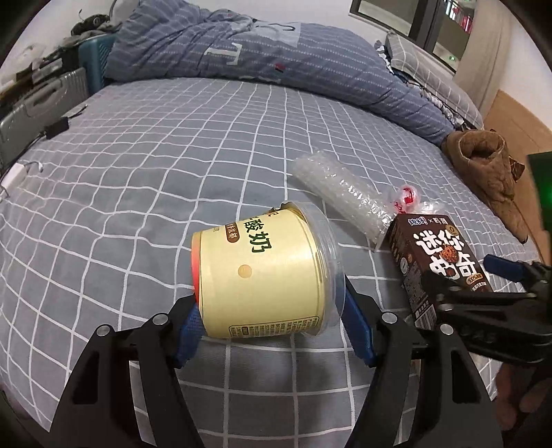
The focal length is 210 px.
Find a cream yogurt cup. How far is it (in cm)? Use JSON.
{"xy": [266, 272], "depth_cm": 9.1}
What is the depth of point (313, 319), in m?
0.09
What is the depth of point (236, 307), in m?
0.09
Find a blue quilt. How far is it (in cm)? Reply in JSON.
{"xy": [276, 59], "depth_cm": 53.8}
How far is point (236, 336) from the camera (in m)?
0.10
